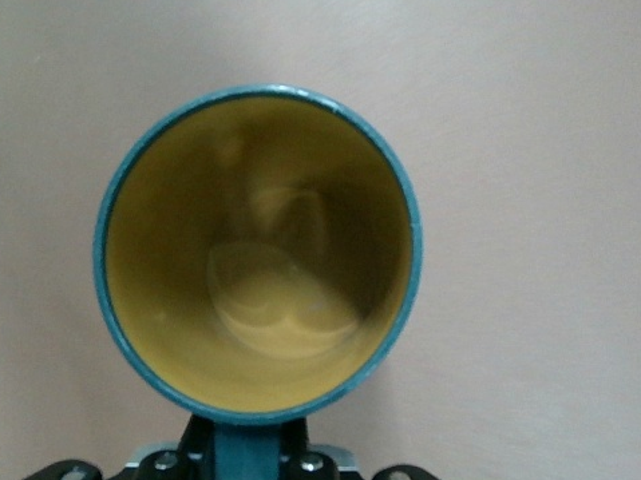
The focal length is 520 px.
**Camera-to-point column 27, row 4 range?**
290 millimeters.

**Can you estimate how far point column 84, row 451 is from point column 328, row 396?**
204 millimeters.

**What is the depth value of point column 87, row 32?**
285 millimeters.

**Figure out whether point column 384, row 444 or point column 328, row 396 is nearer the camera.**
Point column 328, row 396.

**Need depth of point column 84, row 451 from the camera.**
259 millimeters.

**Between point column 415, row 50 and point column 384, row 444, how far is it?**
195 millimeters.

